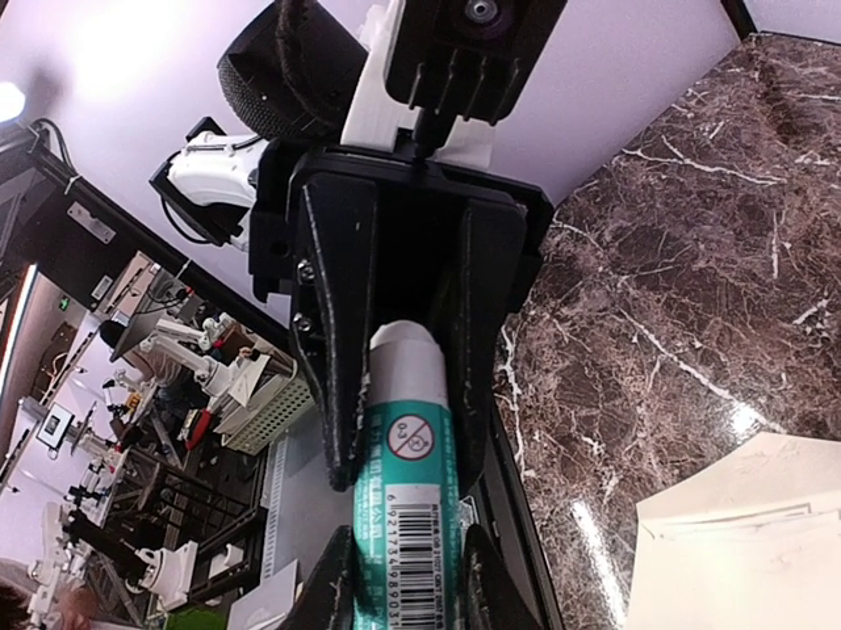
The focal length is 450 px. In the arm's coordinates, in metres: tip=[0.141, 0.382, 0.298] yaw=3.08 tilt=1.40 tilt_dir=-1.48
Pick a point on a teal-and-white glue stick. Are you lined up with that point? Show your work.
Teal-and-white glue stick: pixel (408, 530)
Where the gripper would land if it went straight down: (409, 544)
Offset right in the image: about 0.011 m
Offset up in the image: about -0.003 m
Image right, in the arm's axes = (cos(yaw), sin(yaw)) = (cos(3.08), sin(3.08)) = (-0.998, 0.062)
Image up, in the arm's axes = (-sin(yaw), cos(yaw)) = (-0.062, -0.998)
Move = offset right * image right + offset up * image up = 0.011 * (-0.998, 0.062) + (-0.003) * (-0.062, -0.998) = (-0.011, 0.004) m
New position = tip + move = (0.141, 0.382) + (-0.011, 0.004) = (0.130, 0.386) m
Length of the move = sqrt((-0.011)^2 + 0.004^2) = 0.012 m
Lined up (within 0.02 m)? 0.012 < 0.02, so yes
